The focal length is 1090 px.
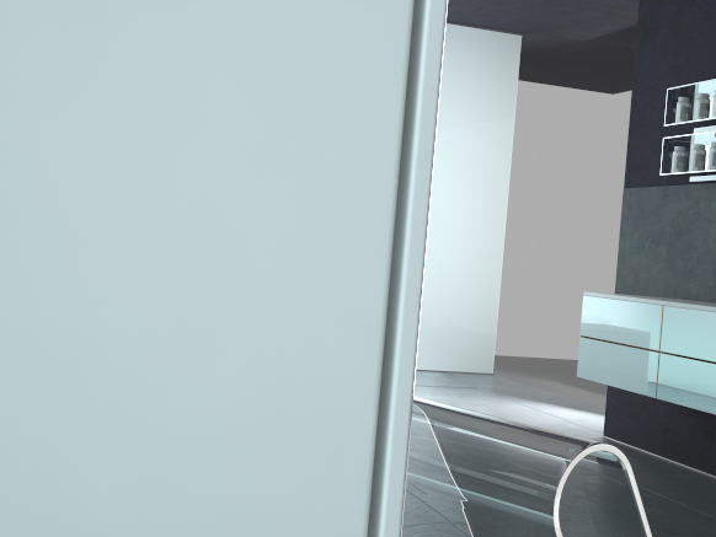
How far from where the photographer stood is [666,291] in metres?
7.43

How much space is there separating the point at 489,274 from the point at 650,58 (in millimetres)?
4450

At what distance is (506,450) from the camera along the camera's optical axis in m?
2.22

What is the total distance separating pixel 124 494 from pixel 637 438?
24.2 feet

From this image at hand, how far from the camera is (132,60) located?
669 mm

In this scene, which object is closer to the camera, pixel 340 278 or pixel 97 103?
pixel 97 103

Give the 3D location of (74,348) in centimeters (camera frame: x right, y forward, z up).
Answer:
(-17, 67, -5)

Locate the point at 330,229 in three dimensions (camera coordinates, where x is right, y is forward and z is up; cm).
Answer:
(-2, 71, 3)

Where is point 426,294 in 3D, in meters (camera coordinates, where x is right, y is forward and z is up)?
(0.74, 11.75, -0.28)

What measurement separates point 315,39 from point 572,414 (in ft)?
28.9

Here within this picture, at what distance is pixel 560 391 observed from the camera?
11.1 metres

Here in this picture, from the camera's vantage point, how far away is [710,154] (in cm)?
670

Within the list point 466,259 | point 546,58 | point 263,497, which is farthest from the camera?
point 546,58

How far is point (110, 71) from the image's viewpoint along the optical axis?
66cm

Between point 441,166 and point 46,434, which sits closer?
point 46,434

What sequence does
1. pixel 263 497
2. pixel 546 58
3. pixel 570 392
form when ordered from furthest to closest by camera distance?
1. pixel 546 58
2. pixel 570 392
3. pixel 263 497

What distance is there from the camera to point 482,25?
38.4 feet

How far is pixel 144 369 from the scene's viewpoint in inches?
26.7

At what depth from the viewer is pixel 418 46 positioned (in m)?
0.73

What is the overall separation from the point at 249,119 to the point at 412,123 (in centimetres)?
11

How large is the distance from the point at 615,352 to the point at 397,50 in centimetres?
614

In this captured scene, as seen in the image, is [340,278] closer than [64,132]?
No

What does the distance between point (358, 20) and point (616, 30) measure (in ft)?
36.8
